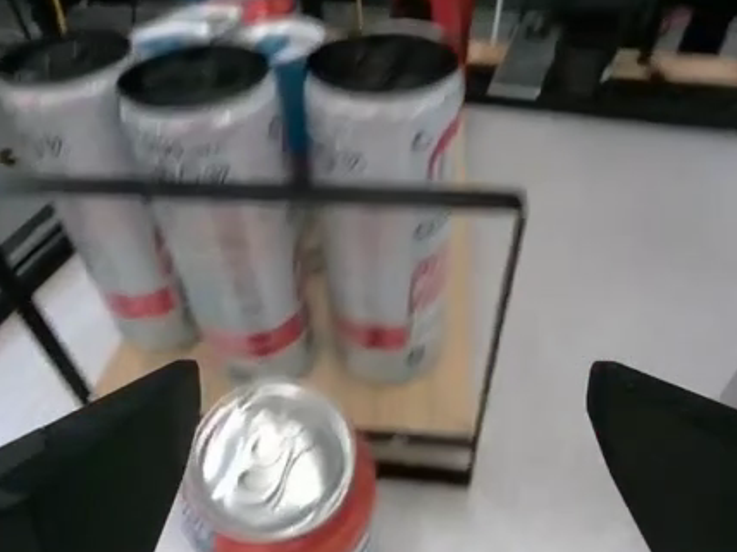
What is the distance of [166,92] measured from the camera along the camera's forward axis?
7.25 inches

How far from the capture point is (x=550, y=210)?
0.457 meters

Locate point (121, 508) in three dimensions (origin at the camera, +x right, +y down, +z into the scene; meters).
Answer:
(-0.034, 0.032, 0.074)

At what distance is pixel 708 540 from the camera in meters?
0.078

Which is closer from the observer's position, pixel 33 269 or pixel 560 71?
pixel 33 269

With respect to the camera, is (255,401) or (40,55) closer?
(255,401)

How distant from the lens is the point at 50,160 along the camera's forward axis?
0.701 feet

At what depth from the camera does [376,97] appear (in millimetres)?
180

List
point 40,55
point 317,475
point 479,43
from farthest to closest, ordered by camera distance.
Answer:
point 479,43 → point 40,55 → point 317,475

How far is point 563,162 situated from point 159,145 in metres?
0.409

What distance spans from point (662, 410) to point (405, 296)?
0.153 metres

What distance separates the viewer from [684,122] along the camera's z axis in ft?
1.761

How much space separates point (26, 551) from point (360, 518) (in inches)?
4.98

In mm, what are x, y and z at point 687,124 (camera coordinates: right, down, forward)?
(298, -142, 538)

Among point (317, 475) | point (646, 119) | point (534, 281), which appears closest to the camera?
point (317, 475)

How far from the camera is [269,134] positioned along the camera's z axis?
7.68 inches

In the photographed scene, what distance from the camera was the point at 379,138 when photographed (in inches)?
7.30

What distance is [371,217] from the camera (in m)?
0.208

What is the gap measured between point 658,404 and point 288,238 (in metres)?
0.164

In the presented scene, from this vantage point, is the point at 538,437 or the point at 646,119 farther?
the point at 646,119

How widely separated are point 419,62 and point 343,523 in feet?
0.499

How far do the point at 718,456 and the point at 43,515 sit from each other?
8.4cm

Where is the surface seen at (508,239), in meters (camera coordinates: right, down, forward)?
(0.106, -0.027, 0.432)
